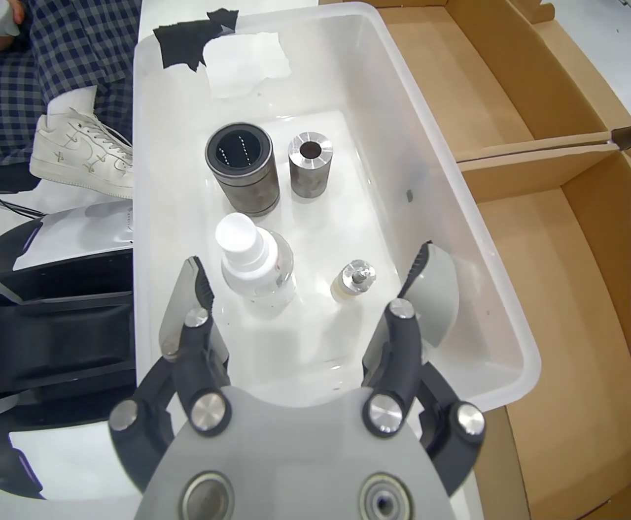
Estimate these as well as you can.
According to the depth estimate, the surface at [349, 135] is 26.0 centimeters from the camera.
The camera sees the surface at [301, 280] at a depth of 22.0 centimeters.
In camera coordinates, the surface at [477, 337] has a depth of 13.9 centimeters.
